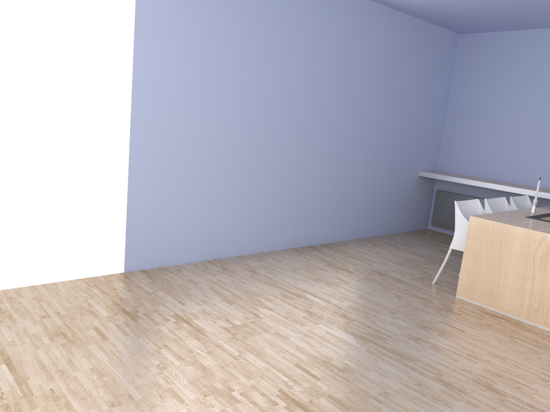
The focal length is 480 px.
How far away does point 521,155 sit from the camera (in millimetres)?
5870

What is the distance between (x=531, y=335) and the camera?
11.3 ft

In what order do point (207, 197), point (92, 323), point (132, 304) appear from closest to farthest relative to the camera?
1. point (92, 323)
2. point (132, 304)
3. point (207, 197)

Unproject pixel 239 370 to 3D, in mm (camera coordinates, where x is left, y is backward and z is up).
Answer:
(194, -2581, -892)

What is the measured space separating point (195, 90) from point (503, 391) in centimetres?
308

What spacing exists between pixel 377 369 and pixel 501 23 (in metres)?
4.68

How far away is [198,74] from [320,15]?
5.06 ft

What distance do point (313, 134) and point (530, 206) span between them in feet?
8.35

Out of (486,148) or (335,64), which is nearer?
(335,64)

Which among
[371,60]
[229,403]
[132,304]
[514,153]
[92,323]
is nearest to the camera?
[229,403]

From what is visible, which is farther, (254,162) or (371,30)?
(371,30)

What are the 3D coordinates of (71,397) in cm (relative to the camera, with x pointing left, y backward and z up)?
(94, -220, -89)

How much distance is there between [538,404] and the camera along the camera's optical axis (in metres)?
2.54

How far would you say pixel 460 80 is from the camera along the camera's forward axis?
21.1 ft

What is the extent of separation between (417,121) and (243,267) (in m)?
3.27

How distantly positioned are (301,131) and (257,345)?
258 cm

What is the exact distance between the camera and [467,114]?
20.9ft

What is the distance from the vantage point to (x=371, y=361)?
2.83 metres

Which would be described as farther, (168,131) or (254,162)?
(254,162)

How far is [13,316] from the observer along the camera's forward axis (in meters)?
2.95

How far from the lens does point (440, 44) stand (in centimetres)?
615

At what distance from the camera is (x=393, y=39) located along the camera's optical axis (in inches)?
217

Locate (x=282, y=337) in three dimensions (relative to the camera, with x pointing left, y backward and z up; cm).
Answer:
(-5, -302, -84)
